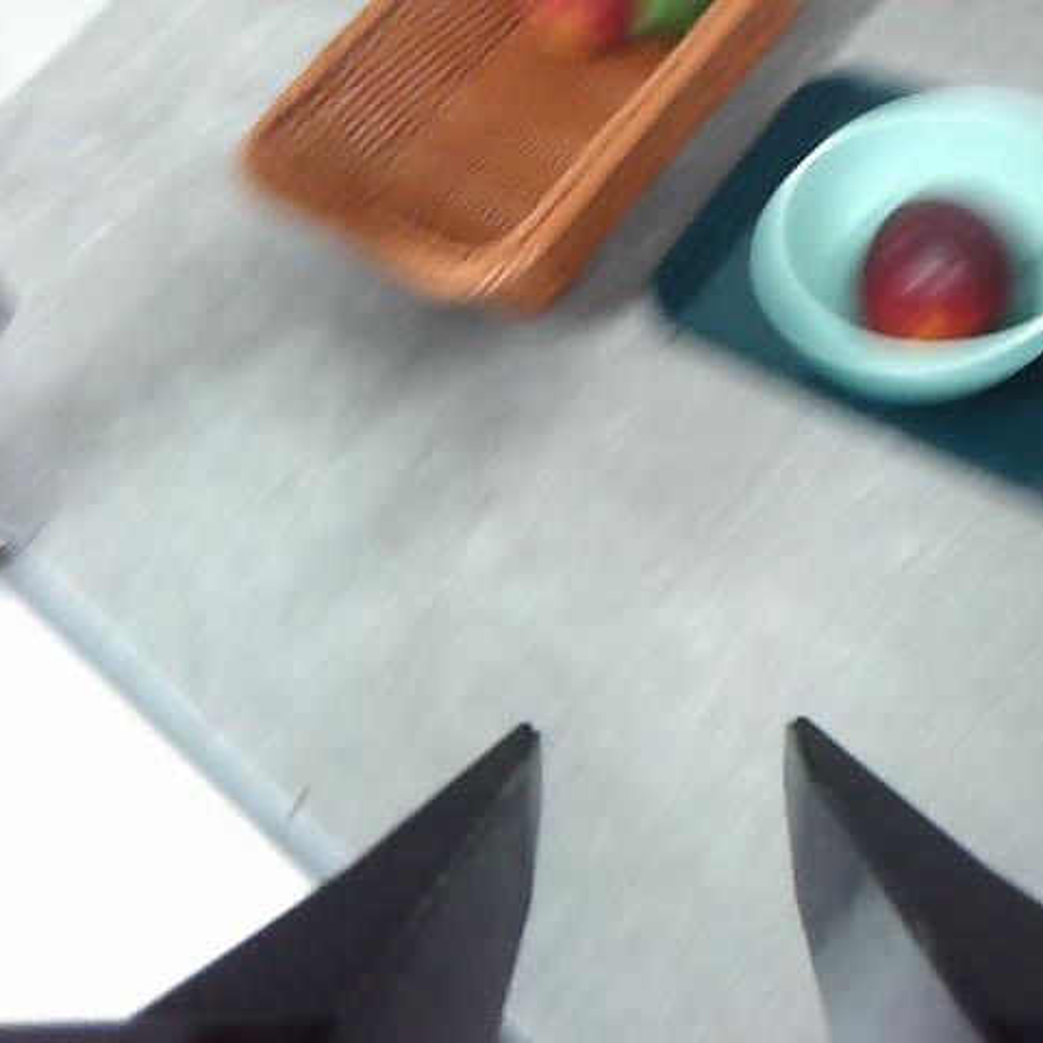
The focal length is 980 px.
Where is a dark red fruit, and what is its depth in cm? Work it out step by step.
Position in the image: (937, 272)
Edge pixels: (865, 268), (1009, 268)
Size in the image = 1009 − 865 = 144 px
Real size ≈ 4.9 cm
Depth = focal length × real size ÷ size in the image = 980 × 4.9 ÷ 144 = 33.3 cm
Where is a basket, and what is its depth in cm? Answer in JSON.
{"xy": [479, 161], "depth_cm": 50.7}
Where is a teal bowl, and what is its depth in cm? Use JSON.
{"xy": [1011, 153], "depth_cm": 37.0}
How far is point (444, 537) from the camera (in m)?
0.418
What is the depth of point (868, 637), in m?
0.348
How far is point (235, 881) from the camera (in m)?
0.373
